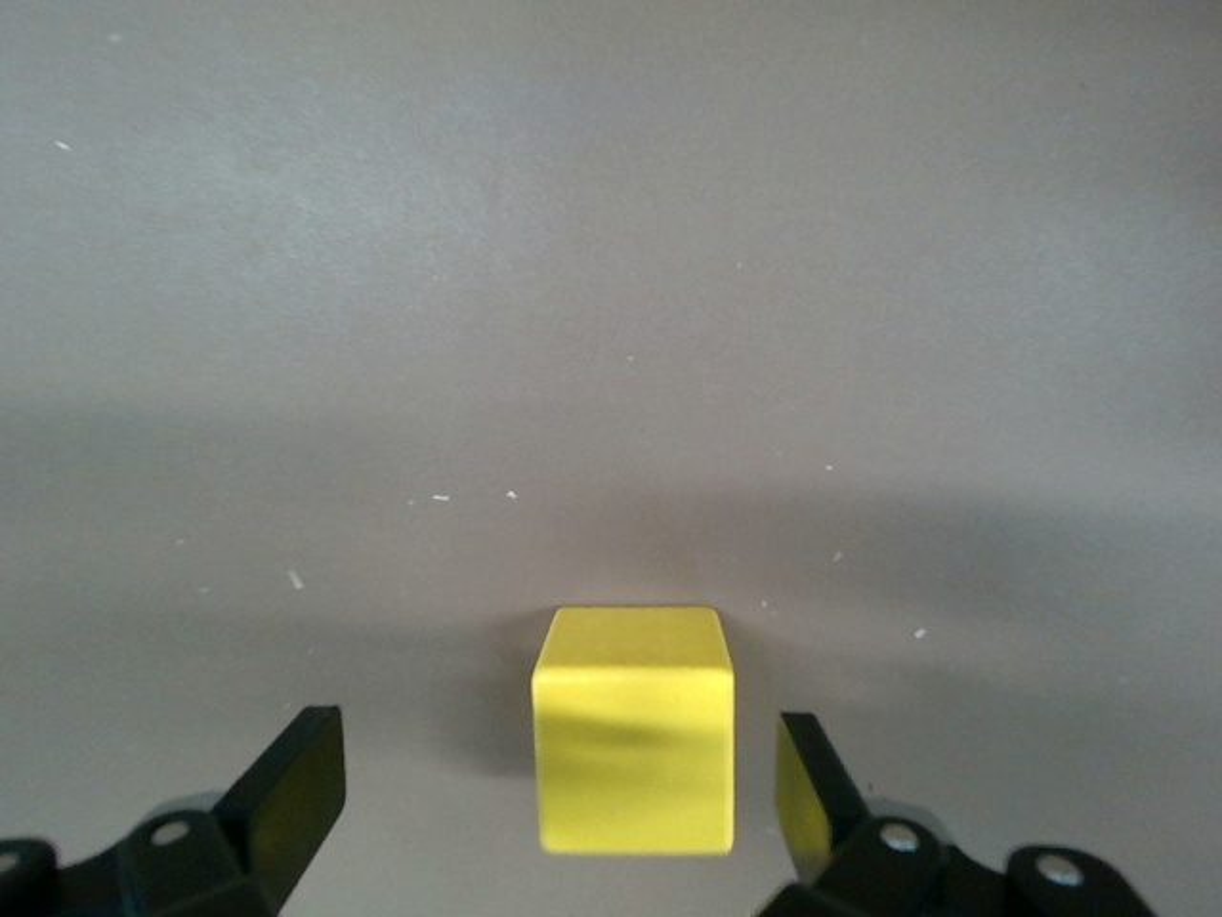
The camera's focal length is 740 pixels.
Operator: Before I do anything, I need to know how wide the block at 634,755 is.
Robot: 5.0 centimetres
